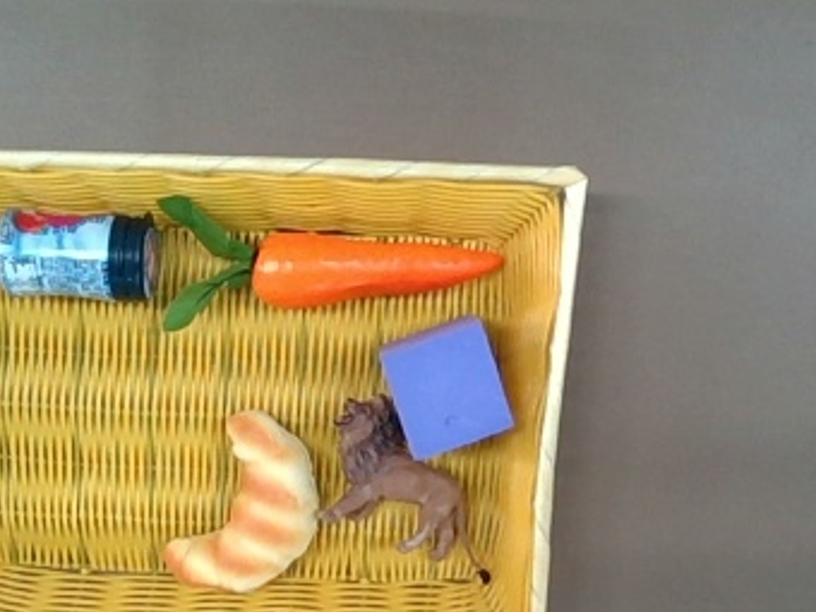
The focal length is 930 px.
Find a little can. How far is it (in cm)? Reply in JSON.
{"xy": [78, 258], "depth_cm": 49.8}
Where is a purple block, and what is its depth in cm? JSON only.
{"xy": [447, 387], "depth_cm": 50.8}
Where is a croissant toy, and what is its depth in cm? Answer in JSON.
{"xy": [250, 505], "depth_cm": 54.7}
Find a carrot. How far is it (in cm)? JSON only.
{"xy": [373, 272], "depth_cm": 52.4}
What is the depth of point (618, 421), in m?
0.58
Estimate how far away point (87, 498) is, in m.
0.58
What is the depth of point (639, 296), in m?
0.56
